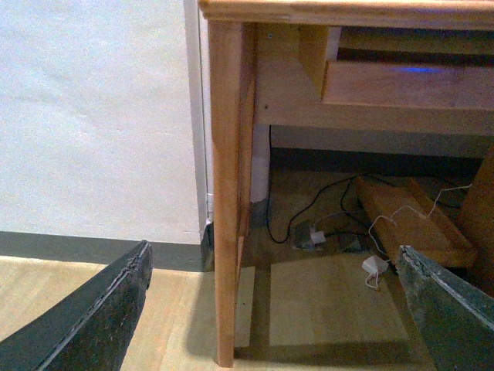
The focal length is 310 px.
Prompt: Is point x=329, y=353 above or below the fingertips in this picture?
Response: below

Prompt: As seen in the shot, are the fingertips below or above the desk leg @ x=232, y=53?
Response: below

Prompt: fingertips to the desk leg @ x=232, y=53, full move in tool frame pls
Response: 2.4 cm to the left, 2.8 cm up, 30.6 cm forward

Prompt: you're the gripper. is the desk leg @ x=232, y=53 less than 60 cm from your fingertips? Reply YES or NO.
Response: YES

